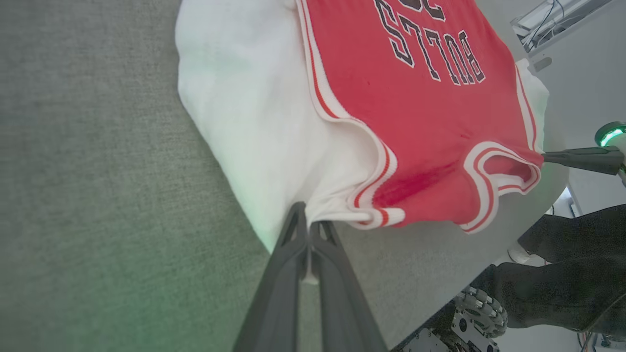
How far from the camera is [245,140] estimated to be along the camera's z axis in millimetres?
109

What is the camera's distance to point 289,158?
0.116m

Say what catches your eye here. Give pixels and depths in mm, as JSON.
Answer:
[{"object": "garment", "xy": [421, 112], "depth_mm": 181}]

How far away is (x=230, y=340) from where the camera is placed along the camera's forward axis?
0.100 m

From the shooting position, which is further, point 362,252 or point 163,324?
point 362,252

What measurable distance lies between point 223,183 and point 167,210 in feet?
0.081

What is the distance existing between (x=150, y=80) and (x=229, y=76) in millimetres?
34

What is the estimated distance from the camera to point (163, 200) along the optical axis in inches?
3.87

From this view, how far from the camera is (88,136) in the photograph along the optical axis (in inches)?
3.60

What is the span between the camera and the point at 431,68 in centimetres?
20.6

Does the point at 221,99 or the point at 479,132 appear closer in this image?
the point at 221,99

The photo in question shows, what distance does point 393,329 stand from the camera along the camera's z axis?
0.452ft

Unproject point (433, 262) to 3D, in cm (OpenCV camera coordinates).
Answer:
(8.0, 6.2, 15.7)

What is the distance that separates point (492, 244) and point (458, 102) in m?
0.125

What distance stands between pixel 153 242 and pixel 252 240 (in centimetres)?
4.0

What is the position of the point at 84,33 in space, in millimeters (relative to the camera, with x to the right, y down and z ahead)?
(-100, -60, 100)

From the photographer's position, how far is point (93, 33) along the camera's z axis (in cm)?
10.1

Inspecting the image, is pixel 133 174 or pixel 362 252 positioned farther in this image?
pixel 362 252
